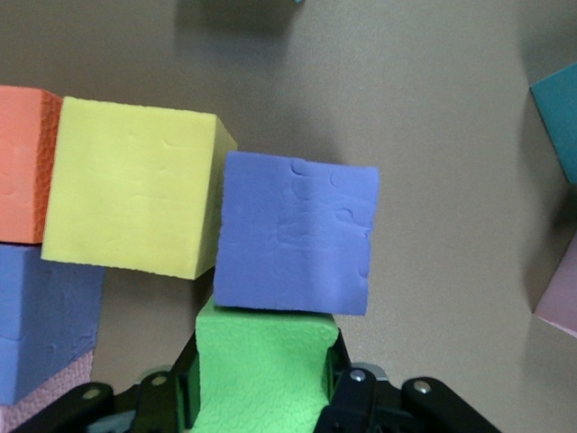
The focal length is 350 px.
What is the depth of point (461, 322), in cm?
19.3
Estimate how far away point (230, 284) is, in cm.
13.2
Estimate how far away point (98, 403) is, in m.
0.101
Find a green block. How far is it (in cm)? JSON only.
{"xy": [263, 374], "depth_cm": 13.1}
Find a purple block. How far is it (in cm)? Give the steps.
Location: (296, 233)
Edge pixels: (289, 311), (303, 160)
Size in the image = sqrt((303 - 289)^2 + (311 - 160)^2) = 152 px
Actual size: about 5.7 cm
Depth = focal length * actual size / size in the image = 350 * 5.7 / 152 = 13.1 cm
